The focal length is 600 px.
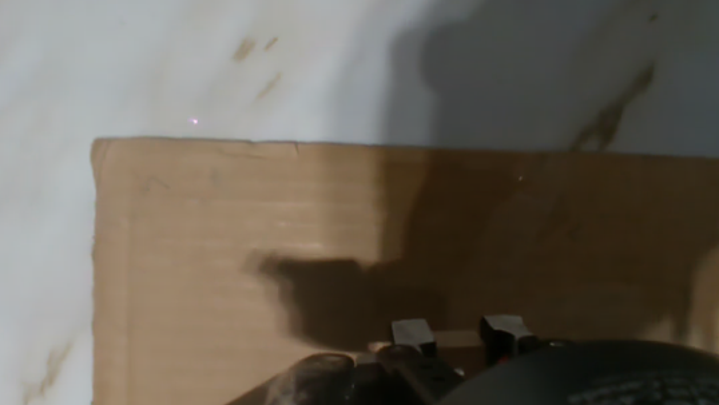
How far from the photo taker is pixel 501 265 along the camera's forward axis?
23.7cm

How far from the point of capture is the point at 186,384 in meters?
0.234

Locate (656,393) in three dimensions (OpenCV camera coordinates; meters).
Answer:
(0.040, 0.026, 0.082)

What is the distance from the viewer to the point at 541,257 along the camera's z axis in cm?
23.7

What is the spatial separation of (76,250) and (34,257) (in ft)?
0.054

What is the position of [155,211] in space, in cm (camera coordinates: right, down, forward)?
(-7.8, 0.4, 23.1)

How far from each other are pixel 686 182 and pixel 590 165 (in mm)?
39

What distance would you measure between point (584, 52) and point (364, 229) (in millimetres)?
111

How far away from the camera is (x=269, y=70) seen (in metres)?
0.233

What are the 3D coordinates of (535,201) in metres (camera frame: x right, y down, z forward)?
(0.068, -0.001, 0.237)

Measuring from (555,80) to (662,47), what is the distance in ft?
0.145

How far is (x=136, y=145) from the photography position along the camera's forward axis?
0.754 ft

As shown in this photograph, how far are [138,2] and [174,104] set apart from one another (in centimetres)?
4.1

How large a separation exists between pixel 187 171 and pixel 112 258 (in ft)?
0.144

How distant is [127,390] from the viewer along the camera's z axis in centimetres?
23.4

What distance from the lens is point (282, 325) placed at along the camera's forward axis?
0.235 m

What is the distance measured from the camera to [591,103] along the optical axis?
0.240 metres

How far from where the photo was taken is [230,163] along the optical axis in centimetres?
23.1
